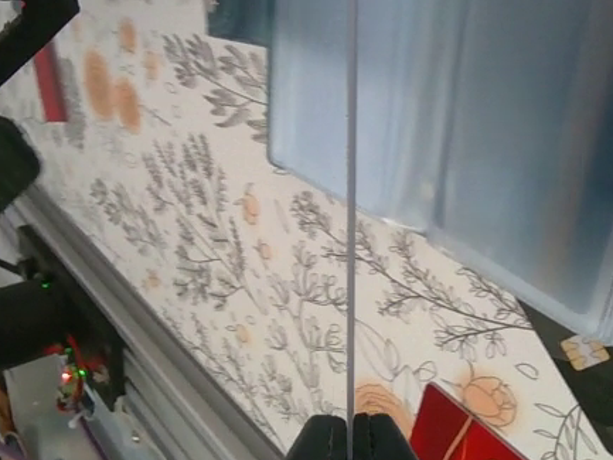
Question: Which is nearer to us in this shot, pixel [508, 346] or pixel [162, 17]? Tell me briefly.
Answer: Pixel [508, 346].

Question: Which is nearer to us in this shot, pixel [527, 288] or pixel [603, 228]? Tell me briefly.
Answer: Pixel [603, 228].

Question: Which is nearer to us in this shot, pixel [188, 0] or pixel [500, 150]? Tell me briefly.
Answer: Pixel [500, 150].

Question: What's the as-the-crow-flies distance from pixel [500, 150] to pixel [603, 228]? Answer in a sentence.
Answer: I'd say 31 mm.

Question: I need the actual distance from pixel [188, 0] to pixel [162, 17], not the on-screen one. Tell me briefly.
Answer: Close to 28 mm.

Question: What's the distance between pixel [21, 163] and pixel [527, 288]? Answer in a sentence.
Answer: I'd say 118 mm.

